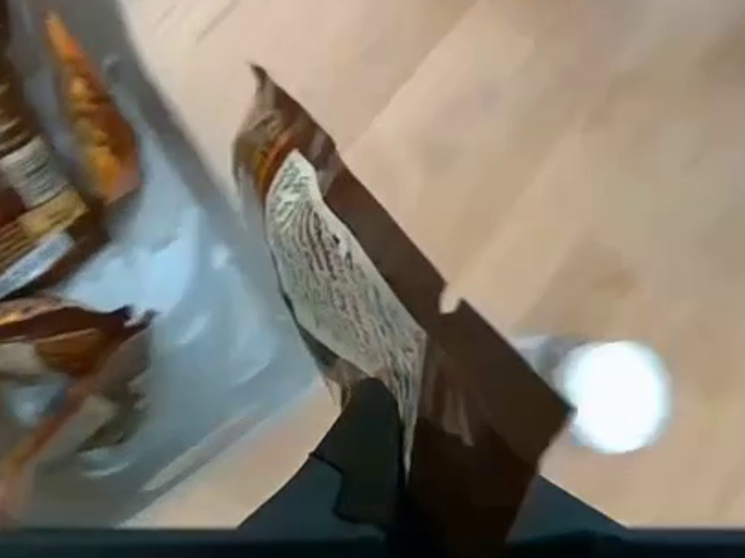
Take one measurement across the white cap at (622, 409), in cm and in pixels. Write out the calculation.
Real size ~ 4.3 cm
Edge pixels: (601, 343), (635, 448)
Size in the image = sqrt((635 - 601)**2 + (448 - 343)**2) = 110 px
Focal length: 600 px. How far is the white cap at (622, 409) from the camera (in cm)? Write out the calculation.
Distance from the camera = focal length * real size / size in the image = 600 * 4.3 / 110 = 23.5 cm
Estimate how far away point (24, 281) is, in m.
0.257
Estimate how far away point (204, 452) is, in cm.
29.2
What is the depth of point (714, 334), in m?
0.384
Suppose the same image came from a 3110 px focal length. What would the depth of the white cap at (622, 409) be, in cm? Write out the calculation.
Distance from the camera = focal length * real size / size in the image = 3110 * 4.3 / 110 = 121.6 cm
